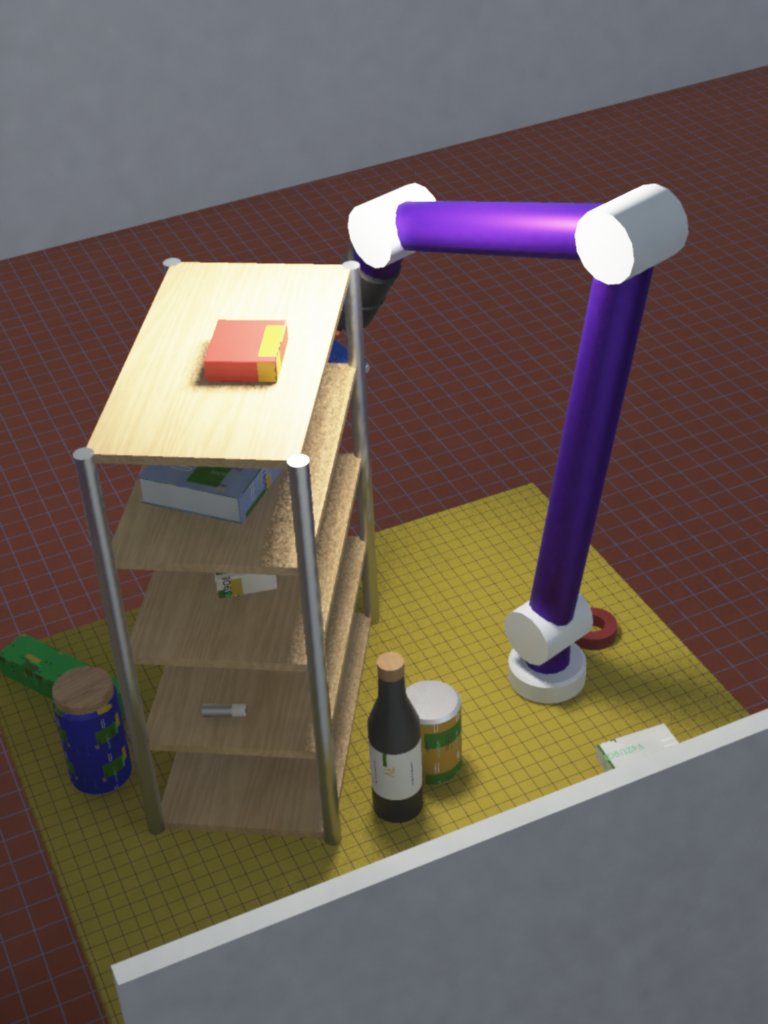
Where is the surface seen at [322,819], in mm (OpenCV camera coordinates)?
(-71, 353, 1762)

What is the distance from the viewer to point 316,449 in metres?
1.704

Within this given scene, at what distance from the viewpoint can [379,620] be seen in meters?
2.089

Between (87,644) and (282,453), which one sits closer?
(282,453)

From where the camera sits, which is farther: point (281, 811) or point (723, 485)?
point (723, 485)

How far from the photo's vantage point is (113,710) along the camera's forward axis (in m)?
1.796

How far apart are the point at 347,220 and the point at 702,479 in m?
1.586

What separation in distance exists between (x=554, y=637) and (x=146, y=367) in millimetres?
617

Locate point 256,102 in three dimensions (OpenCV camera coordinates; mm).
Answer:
(-379, -1217, 4555)

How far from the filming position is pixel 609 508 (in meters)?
3.396

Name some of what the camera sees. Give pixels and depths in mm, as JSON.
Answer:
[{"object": "box", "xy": [246, 350], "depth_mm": 1574}, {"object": "battery", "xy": [224, 710], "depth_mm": 1742}]

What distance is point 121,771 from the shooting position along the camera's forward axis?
1.849 meters

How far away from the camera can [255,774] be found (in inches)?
73.15

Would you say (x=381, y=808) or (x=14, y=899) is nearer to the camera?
(x=381, y=808)

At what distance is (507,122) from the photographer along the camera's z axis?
5.005 m

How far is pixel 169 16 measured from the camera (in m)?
4.291

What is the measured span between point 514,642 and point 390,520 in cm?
147.9

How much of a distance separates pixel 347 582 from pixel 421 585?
234 millimetres
